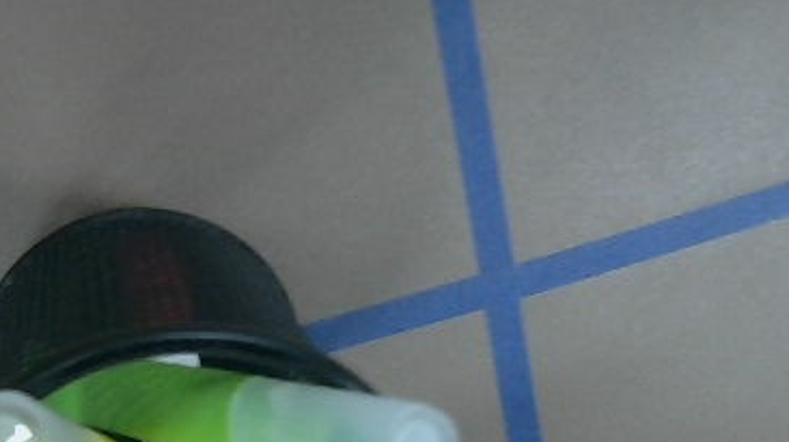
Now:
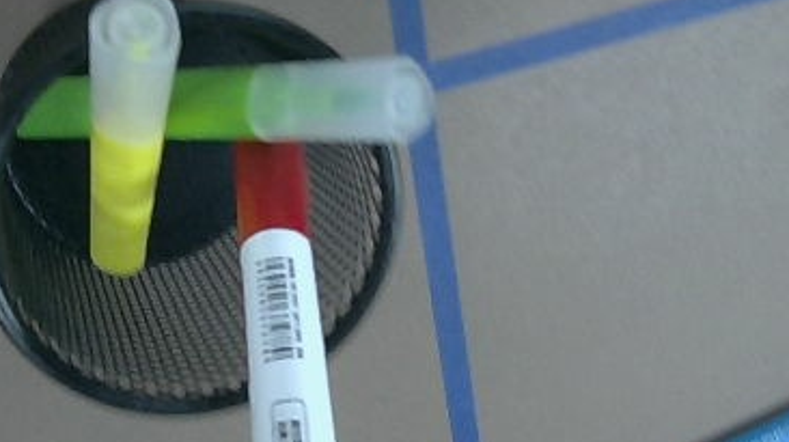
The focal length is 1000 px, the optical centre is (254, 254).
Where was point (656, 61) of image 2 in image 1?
[781, 252]
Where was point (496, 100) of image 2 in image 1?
[594, 302]
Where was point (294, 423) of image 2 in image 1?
out of view
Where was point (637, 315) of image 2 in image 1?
out of view
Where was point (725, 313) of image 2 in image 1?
out of view
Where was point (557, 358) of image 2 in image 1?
out of view
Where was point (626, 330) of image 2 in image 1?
out of view
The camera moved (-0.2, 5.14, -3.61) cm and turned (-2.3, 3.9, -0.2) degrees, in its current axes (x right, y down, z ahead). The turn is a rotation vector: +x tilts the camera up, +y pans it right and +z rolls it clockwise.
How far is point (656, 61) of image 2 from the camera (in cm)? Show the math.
In image 1: (781, 252)
Lens distortion: small
Without the rotation = (781, 252) rotated by (2.3, -3.9, 0.2) degrees = (697, 214)
Disparity in y = 214 - 61 = 153 px
Pixels from centre = 214 - 254 = -40 px
Depth = (focal length · move down - pixels from centre · move ahead) / disparity = (1000 · 5.14 - (-40) · (-3.61)) / 153 = (5140 - 144.4) / 153 = 4995.6 / 153 = 32.7 cm
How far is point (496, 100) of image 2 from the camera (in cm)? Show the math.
In image 1: (594, 302)
Lens distortion: small
Without the rotation = (594, 302) rotated by (2.3, -3.9, 0.2) degrees = (519, 262)
Disparity in y = 262 - 100 = 162 px
Pixels from centre = 262 - 254 = 8 px
Depth = (focal length · move down - pixels from centre · move ahead) / disparity = (1000 · 5.14 - 8 · (-3.61)) / 162 = (5140 - (-28.88)) / 162 = 5168.88 / 162 = 31.9 cm
